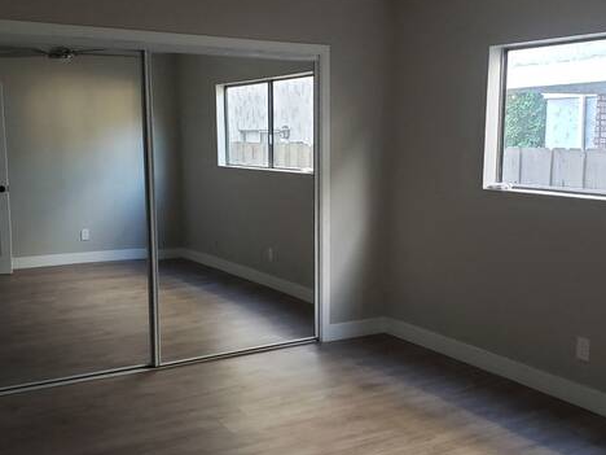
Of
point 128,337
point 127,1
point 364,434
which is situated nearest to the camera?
point 364,434

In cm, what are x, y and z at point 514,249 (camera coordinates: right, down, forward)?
(129, 13, 413)

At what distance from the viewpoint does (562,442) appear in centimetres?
333

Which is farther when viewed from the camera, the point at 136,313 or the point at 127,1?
the point at 136,313

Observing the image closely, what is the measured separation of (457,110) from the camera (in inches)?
176

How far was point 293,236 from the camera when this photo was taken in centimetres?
516

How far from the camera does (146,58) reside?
4.22 m

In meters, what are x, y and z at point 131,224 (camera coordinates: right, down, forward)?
(-1.17, -0.02, 4.63)

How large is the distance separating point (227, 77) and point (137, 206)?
1119mm

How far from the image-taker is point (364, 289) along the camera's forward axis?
16.9 ft

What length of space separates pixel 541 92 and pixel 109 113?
2.77m

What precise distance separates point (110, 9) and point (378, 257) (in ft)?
8.41

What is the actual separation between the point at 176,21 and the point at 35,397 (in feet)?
7.89

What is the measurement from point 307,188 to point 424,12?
148 cm

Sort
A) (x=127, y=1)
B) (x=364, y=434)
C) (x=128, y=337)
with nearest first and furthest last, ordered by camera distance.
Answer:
(x=364, y=434) → (x=127, y=1) → (x=128, y=337)

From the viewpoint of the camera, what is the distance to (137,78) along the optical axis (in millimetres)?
4297

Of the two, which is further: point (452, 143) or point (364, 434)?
point (452, 143)

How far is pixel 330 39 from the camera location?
4.76 metres

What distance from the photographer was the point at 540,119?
4.02 meters

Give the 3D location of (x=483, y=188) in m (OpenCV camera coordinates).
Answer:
(1.15, -0.25, 4.32)

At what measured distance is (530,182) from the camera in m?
4.11

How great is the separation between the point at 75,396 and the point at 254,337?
54.7 inches
